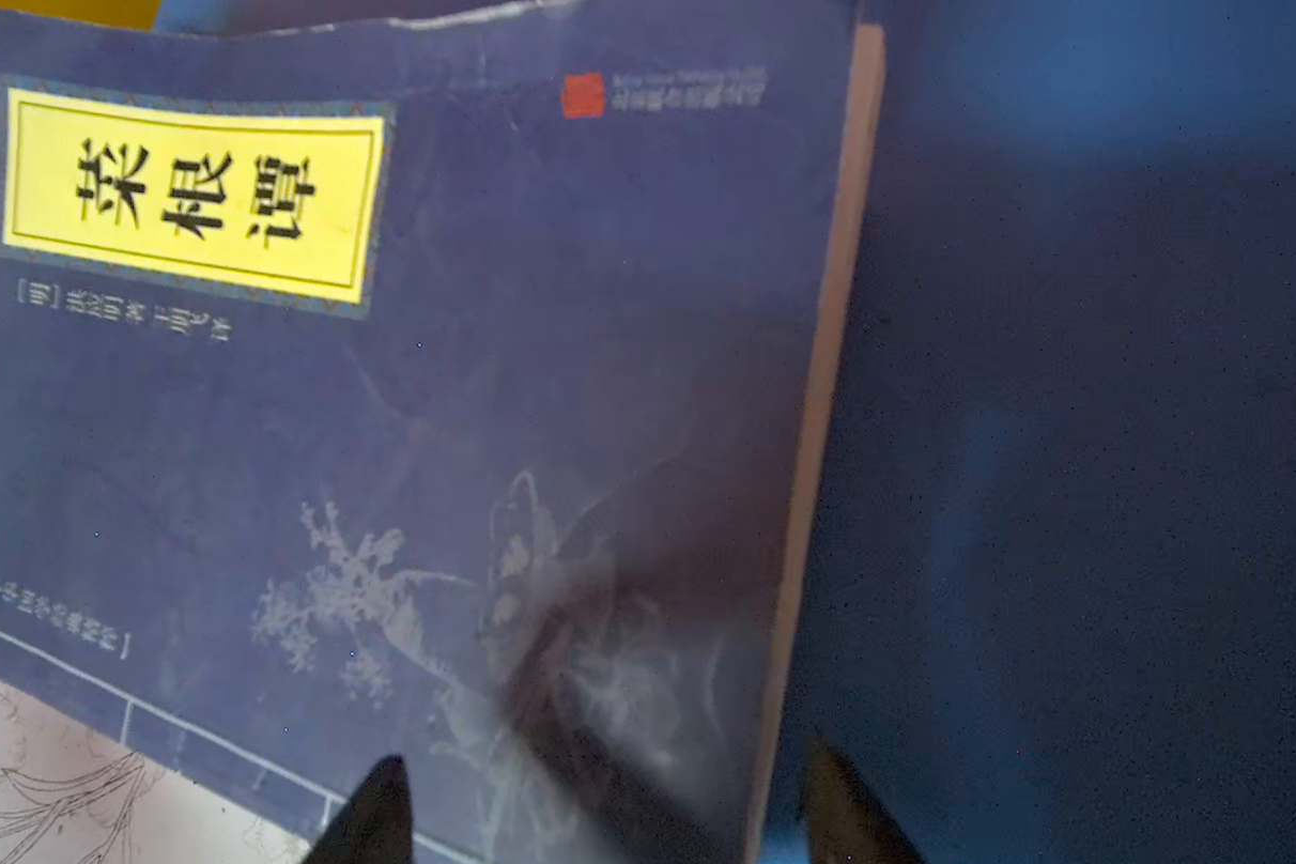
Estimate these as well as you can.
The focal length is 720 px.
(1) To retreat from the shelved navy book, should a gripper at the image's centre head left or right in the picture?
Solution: right
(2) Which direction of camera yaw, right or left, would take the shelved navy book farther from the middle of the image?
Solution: right
